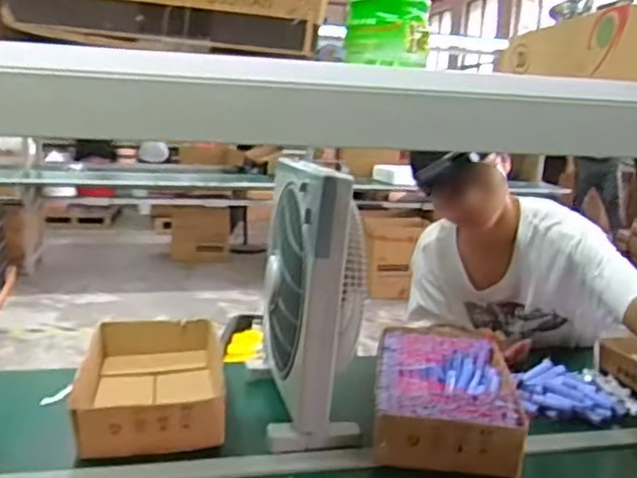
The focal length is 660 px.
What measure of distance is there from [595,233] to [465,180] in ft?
0.818

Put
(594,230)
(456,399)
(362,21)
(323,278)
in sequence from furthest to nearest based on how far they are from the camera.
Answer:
(594,230)
(456,399)
(323,278)
(362,21)

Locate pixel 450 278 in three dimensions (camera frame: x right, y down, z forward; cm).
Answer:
(29.2, 8.7, 145.7)

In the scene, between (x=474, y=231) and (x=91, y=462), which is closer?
(x=91, y=462)

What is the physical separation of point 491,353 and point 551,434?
17.7cm

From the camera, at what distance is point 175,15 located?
443 mm

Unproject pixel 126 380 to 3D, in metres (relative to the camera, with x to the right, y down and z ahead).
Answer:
(-0.352, 0.259, 1.205)

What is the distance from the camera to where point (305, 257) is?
3.111 feet

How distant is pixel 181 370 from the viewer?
125.5 centimetres

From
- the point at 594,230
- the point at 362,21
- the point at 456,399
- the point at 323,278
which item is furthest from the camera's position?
the point at 594,230

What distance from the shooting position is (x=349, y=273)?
1.001 meters

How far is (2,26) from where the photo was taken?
433 mm

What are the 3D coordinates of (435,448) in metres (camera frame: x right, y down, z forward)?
(0.165, 0.295, 0.927)

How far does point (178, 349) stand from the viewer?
1.315 meters

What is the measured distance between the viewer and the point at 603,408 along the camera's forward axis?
1.124 metres

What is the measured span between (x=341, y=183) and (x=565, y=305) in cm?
61.8

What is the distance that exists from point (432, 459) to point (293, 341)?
0.261m

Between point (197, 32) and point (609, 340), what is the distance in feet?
3.766

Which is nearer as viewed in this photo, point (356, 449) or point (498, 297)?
point (356, 449)

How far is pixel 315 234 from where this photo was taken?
0.925 metres

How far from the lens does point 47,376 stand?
1174 millimetres

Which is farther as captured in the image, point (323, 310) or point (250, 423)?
point (250, 423)

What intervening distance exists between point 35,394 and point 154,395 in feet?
0.666
